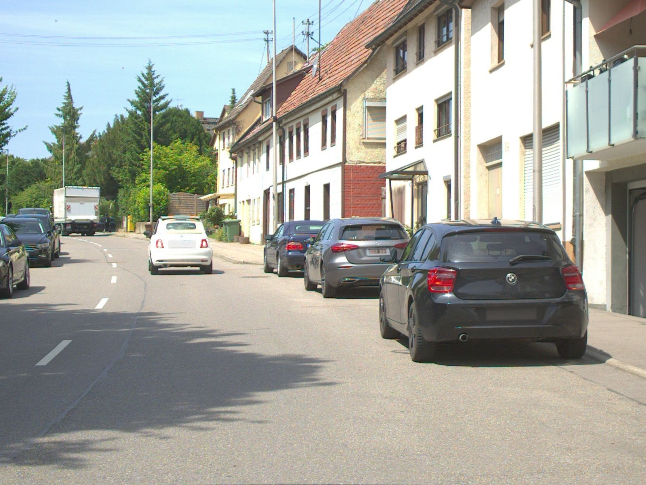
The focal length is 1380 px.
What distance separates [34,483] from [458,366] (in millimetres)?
6544

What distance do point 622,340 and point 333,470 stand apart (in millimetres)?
8790

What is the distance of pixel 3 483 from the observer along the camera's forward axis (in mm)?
8085

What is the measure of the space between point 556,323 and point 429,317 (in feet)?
4.34

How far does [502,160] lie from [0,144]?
17.9 m

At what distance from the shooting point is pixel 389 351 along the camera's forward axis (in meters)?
15.4

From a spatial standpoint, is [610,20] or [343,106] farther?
[343,106]

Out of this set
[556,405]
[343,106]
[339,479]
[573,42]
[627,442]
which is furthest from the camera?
[343,106]

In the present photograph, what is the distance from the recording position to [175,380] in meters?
13.1

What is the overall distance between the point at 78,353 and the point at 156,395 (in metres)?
3.86

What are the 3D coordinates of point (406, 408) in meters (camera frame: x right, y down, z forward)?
(0.66, 1.31, 11.02)

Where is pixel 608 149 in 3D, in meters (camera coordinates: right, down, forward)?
(4.23, -1.36, 20.60)

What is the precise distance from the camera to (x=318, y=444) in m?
9.38

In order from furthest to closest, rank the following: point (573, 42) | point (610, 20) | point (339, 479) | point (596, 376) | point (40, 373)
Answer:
point (573, 42), point (610, 20), point (40, 373), point (596, 376), point (339, 479)

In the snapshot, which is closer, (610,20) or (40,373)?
(40,373)

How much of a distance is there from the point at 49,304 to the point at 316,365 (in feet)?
37.7

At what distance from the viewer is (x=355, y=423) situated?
403 inches

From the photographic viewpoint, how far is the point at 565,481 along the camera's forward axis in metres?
7.97

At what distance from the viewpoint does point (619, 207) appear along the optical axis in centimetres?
2361

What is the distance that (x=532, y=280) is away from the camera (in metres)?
13.4

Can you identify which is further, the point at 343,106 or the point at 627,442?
the point at 343,106

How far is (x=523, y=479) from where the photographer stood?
809cm

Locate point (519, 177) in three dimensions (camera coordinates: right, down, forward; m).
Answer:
(4.12, -1.36, 29.10)
